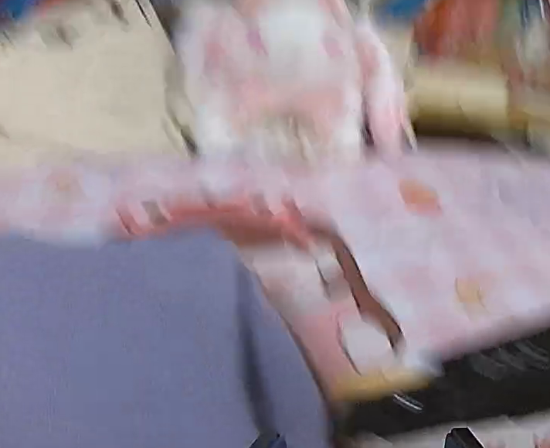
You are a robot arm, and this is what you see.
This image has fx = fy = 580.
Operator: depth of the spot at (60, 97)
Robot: approximately 49.8 cm
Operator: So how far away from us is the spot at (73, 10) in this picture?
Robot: approximately 53.0 cm
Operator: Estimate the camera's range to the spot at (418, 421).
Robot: approximately 18.2 cm
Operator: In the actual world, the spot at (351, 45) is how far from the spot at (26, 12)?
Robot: approximately 34.2 cm
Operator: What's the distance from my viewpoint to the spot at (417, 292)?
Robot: approximately 38.2 cm
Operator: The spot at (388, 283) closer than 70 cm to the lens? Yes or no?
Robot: yes
